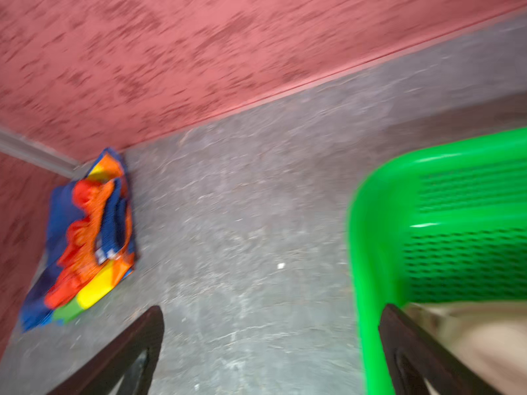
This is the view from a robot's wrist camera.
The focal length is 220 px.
What left-right and up-down translation of the end effector aligns it with the beige shorts @ (x=520, y=341), leaving depth alone? Give it in mm. Number only. Use signs: + is right and down.
Answer: (179, 71)
Estimate how far from the lens the beige shorts @ (x=520, y=341) is. Give it in mm. Number only.
Answer: 156
